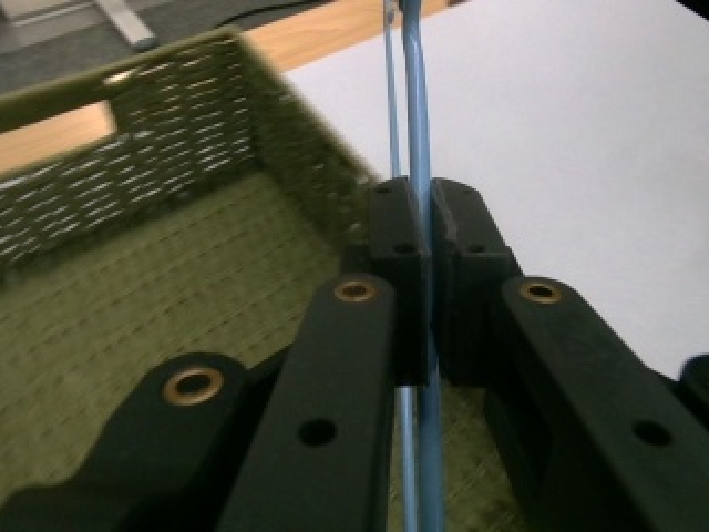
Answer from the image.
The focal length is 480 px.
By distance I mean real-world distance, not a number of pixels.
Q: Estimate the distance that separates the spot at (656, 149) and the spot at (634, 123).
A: 3.9 centimetres.
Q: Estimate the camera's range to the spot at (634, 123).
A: 47.4 centimetres.
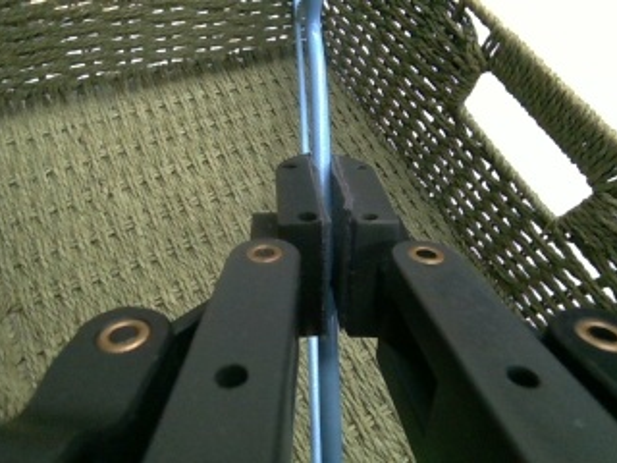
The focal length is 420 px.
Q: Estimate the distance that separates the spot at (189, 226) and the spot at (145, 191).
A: 3.5 centimetres.
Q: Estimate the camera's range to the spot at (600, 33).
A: 42.4 centimetres.
